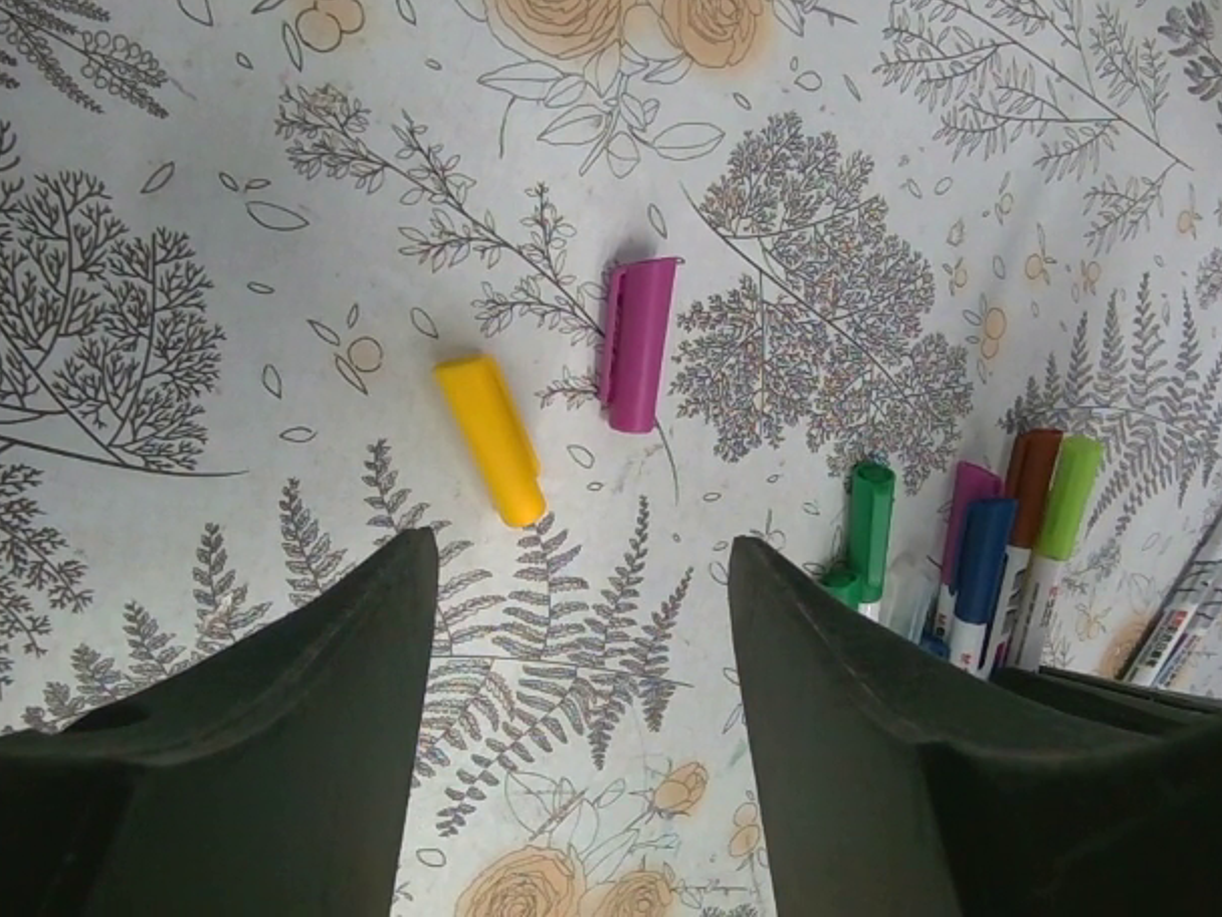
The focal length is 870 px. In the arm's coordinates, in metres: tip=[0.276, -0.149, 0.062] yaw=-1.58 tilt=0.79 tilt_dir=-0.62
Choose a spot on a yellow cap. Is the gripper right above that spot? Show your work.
Yellow cap: at (493, 439)
Spot straight below the gripper: (475, 478)
Gap right in the image ≈ 0.004 m
Gap up in the image ≈ 0.009 m
Image right, in the arm's axes = (cos(yaw), sin(yaw)) = (cos(-1.58), sin(-1.58)) = (-0.009, -1.000)
Image up, in the arm's axes = (-sin(yaw), cos(yaw)) = (1.000, -0.009)
Move = gap right × image right + gap up × image up = 0.004 × (-0.009, -1.000) + 0.009 × (1.000, -0.009) = (0.009, -0.004) m
Goal = tip + move = (0.276, -0.149) + (0.009, -0.004) = (0.285, -0.153) m
Distance to move = √(0.009² + (-0.004)²) = 0.010 m
Lined up (within 0.02 m)? 0.010 < 0.02, so yes
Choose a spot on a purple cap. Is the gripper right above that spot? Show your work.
Purple cap: at (638, 342)
Spot straight below the gripper: (475, 478)
Gap right in the image ≈ 0.040 m
Gap up in the image ≈ 0.028 m
Image right, in the arm's axes = (cos(yaw), sin(yaw)) = (cos(-1.58), sin(-1.58)) = (-0.009, -1.000)
Image up, in the arm's axes = (-sin(yaw), cos(yaw)) = (1.000, -0.009)
Move = gap right × image right + gap up × image up = 0.040 × (-0.009, -1.000) + 0.028 × (1.000, -0.009) = (0.028, -0.040) m
Goal = tip + move = (0.276, -0.149) + (0.028, -0.040) = (0.304, -0.189) m
Distance to move = √(0.028² + (-0.040)²) = 0.049 m
Lined up (within 0.02 m)? 0.049 ≥ 0.02, so no
